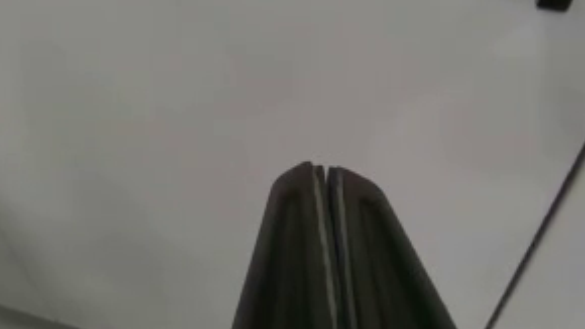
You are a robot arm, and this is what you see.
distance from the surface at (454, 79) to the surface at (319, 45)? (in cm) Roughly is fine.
Straight line: 6 centimetres.
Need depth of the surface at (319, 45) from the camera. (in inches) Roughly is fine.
About 12 inches.
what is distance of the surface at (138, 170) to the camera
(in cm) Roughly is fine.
Looks like 43 centimetres.
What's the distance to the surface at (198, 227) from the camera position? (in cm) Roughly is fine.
Approximately 46 centimetres.
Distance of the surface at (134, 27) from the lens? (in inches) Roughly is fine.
Its depth is about 13 inches.
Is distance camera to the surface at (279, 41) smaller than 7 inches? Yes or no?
No
